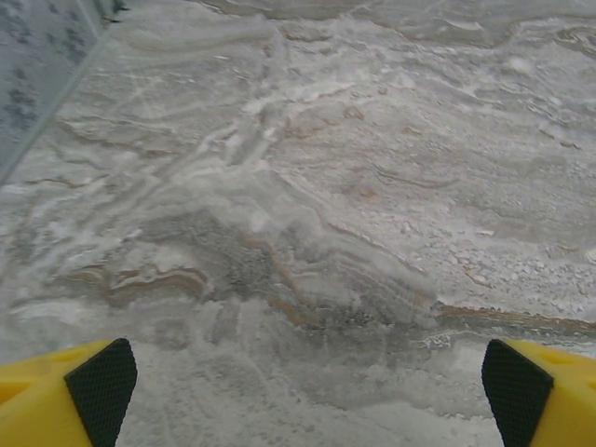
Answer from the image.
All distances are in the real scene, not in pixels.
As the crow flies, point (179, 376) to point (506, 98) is 27.3 cm.
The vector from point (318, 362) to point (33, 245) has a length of 18.2 cm.
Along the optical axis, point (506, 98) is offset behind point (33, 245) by 4.3 cm.
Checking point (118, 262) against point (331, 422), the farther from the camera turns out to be point (118, 262).
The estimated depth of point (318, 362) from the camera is 16.4 cm.
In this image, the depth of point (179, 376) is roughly 16.5 cm.
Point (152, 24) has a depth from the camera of 36.8 cm.
